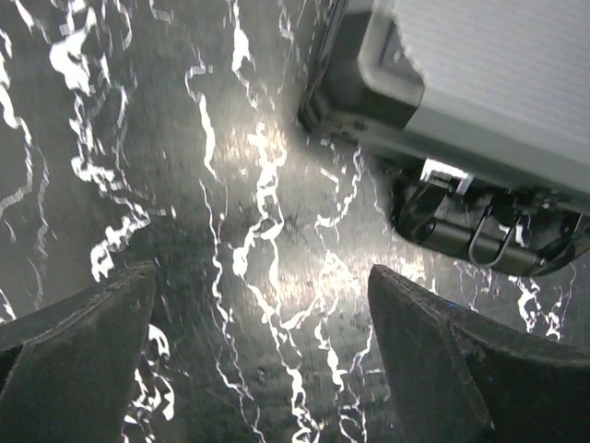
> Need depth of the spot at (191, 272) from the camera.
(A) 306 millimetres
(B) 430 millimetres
(A) 306 millimetres
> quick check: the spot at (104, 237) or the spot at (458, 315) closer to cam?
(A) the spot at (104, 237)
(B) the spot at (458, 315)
(B) the spot at (458, 315)
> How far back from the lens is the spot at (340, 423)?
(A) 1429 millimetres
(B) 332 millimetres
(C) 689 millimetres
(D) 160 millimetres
(B) 332 millimetres
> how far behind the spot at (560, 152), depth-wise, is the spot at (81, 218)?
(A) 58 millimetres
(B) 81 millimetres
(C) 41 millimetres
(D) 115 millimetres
(A) 58 millimetres
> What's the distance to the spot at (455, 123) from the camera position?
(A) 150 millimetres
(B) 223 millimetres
(B) 223 millimetres
